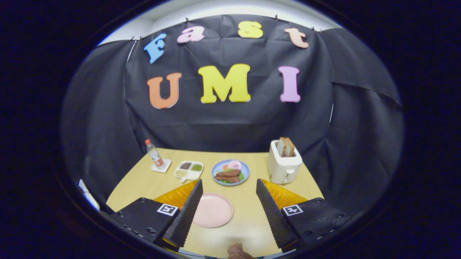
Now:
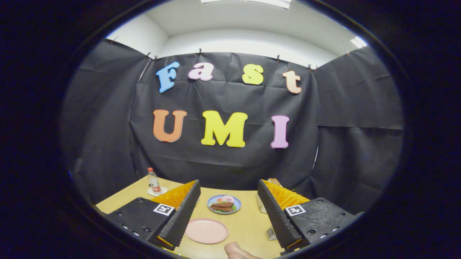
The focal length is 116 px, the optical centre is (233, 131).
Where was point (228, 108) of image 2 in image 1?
[227, 61]
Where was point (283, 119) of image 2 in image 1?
[292, 71]
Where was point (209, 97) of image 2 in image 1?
[203, 54]
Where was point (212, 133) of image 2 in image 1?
[211, 89]
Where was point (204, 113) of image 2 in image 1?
[199, 70]
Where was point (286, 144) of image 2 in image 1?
[297, 98]
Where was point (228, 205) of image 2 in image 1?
[234, 173]
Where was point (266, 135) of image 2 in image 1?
[274, 86]
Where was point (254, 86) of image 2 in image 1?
[253, 40]
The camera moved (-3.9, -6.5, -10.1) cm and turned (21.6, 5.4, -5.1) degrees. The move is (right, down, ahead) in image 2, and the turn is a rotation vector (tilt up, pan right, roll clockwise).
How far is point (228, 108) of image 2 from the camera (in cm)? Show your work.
In image 1: (227, 61)
Lens distortion: too large to triangulate
Depth: about 91.6 cm
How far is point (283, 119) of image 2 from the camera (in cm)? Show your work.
In image 1: (292, 71)
Lens distortion: too large to triangulate
Depth: about 92.3 cm
